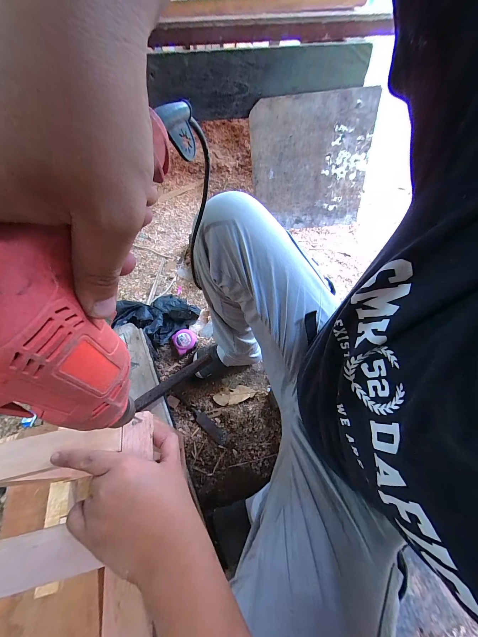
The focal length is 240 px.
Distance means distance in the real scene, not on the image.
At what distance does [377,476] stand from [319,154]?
1.139m

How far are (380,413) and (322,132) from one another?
1105 mm

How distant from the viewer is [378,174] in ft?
4.029

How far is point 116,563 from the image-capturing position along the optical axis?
0.212 meters

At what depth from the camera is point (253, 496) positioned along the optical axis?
1.973ft

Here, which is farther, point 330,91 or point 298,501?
point 330,91

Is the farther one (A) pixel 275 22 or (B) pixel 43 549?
(A) pixel 275 22

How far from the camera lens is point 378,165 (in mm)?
1185

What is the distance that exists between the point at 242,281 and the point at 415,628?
0.695 metres

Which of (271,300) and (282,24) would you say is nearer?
(271,300)

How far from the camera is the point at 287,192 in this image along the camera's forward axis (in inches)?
41.08

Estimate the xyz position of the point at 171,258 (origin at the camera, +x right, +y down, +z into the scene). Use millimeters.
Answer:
(-301, -268, 1056)

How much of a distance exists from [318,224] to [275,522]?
1.150 meters

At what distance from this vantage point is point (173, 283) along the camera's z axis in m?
0.977

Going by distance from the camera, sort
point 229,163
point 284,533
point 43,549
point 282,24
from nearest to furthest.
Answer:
point 43,549 → point 284,533 → point 282,24 → point 229,163

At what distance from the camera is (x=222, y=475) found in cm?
64.0

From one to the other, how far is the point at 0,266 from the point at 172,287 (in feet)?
2.944

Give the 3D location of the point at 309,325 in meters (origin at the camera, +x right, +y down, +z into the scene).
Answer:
(0.130, 0.013, 0.434)

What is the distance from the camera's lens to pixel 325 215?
1.120 metres

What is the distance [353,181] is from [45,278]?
4.095ft

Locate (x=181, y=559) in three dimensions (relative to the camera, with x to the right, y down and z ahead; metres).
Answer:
(-0.051, 0.214, 0.211)

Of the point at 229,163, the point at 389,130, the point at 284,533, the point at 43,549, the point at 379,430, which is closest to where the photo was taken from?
the point at 379,430

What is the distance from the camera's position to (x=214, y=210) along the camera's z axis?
0.361 metres
